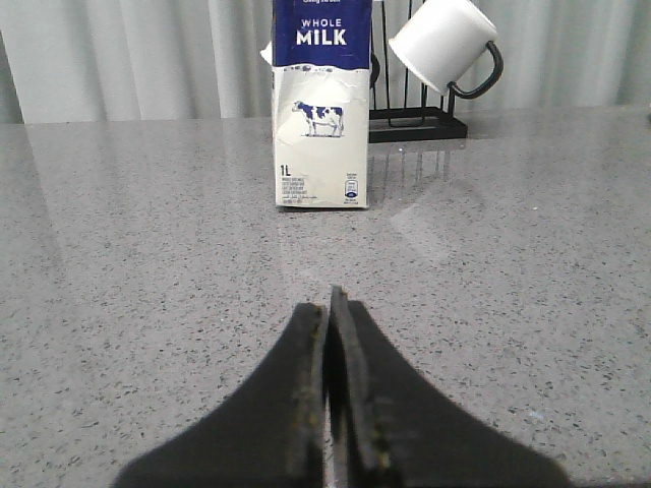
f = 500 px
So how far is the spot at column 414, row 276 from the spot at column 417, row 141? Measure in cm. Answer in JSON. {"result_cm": 33}
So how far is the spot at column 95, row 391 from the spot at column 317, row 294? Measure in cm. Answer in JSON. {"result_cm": 12}
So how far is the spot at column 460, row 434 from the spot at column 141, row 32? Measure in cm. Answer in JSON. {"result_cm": 76}
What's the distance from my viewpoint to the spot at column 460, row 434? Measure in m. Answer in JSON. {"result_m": 0.07}
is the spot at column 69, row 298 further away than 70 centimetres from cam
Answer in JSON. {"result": false}
